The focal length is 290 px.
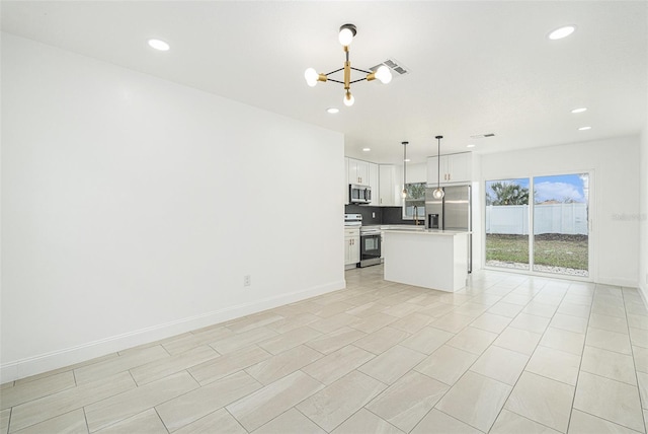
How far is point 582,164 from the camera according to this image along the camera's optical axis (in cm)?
546

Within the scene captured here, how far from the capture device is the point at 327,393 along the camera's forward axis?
2.10 meters

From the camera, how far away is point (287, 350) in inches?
109

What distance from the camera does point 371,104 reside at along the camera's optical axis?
366 cm

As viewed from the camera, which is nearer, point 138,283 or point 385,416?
point 385,416

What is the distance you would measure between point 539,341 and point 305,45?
3.58 metres

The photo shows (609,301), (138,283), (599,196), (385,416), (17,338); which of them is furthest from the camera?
(599,196)

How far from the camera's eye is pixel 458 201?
6504 mm

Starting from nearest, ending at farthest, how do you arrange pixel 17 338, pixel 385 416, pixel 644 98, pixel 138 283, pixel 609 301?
pixel 385 416, pixel 17 338, pixel 138 283, pixel 644 98, pixel 609 301

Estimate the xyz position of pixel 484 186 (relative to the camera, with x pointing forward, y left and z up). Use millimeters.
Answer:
(6738, -3705, 713)

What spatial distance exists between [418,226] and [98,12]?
716 centimetres

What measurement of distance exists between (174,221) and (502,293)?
488 cm

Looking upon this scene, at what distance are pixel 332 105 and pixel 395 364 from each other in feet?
9.82

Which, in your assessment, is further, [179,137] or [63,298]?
[179,137]

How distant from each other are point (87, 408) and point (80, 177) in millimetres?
1802

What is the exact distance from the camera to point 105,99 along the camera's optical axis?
267 centimetres

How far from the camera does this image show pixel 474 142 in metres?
5.51

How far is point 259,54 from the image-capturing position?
2512mm

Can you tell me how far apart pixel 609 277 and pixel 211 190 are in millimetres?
6847

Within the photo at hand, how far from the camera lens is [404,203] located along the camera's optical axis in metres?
7.84

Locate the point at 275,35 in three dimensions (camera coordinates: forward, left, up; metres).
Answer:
(2.25, 0.37, 1.39)

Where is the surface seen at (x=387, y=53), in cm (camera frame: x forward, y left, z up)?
(247, -54, 139)
